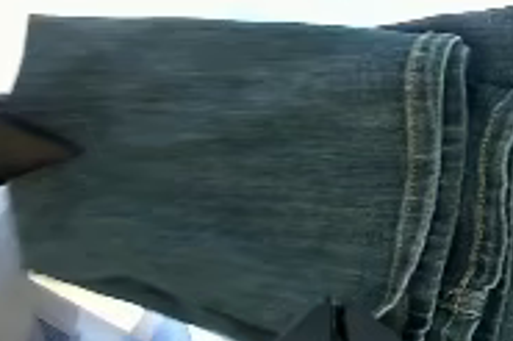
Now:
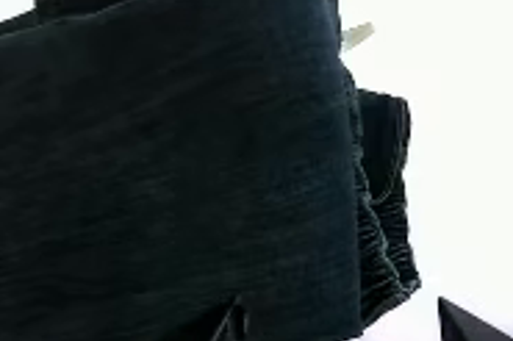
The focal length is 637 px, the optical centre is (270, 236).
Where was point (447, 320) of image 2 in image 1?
on the gripper
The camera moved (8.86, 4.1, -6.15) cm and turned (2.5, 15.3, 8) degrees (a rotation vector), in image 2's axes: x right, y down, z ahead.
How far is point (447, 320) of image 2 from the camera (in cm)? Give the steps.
Match in image 1: it moves with the camera, so can't triangulate
Depth by eye ≈ 14.9 cm
